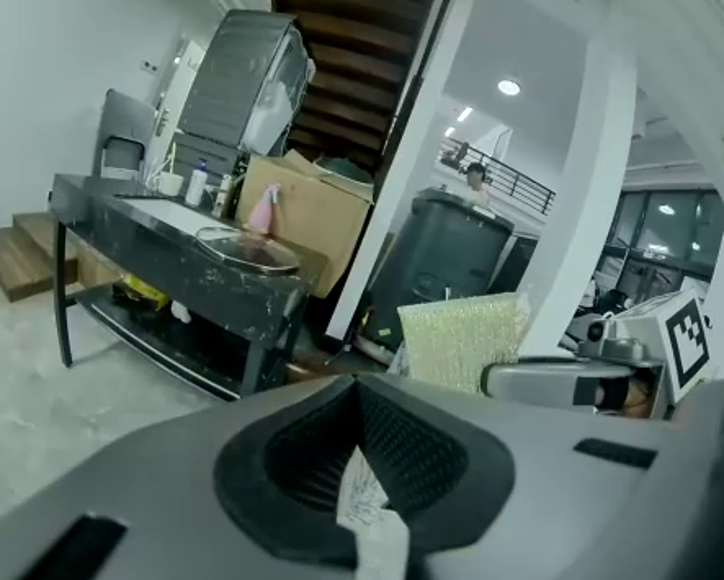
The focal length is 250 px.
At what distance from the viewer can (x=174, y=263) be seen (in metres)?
0.512

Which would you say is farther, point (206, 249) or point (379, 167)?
point (379, 167)

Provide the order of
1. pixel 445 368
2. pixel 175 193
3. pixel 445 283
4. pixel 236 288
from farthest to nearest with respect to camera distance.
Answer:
1. pixel 445 283
2. pixel 175 193
3. pixel 236 288
4. pixel 445 368

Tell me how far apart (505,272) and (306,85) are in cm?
185.7

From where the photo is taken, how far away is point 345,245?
38.54 inches

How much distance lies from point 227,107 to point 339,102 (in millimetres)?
1545

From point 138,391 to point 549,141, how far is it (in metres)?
5.296

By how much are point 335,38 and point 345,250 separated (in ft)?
6.365

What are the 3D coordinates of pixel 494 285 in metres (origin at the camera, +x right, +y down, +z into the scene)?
(0.787, -0.015, 1.388)

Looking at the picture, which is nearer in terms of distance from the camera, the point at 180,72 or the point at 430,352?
the point at 430,352

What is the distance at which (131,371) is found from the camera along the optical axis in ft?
3.053

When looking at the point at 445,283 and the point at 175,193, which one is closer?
the point at 175,193

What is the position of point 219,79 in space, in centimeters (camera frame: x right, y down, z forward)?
(-80.1, -117.2, 96.1)

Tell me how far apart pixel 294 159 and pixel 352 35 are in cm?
126.9

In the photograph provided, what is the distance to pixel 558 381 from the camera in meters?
0.137

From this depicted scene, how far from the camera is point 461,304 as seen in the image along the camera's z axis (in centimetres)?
17.4

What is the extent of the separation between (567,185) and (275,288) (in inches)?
55.94

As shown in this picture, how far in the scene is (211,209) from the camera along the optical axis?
92.6 centimetres

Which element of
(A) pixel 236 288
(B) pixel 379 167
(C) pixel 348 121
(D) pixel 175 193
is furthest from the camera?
(B) pixel 379 167

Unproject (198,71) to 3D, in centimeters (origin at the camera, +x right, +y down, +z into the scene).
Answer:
(-95.9, -126.2, 93.2)

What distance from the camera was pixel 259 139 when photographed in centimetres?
116.6

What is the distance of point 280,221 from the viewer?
0.954 m

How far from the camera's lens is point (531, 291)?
1.098 m
